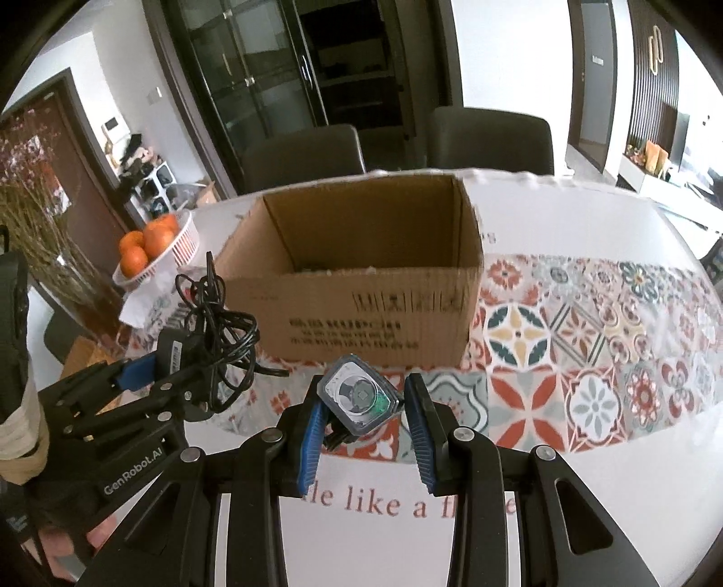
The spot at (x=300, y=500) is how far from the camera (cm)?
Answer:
23.1 cm.
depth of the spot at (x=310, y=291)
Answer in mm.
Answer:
212 mm.
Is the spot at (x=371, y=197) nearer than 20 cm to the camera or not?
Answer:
No.
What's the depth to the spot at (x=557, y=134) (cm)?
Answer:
99.1 cm.
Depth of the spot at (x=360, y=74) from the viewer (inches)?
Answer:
87.3 in.
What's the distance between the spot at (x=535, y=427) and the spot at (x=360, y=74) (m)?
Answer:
3.361 m.
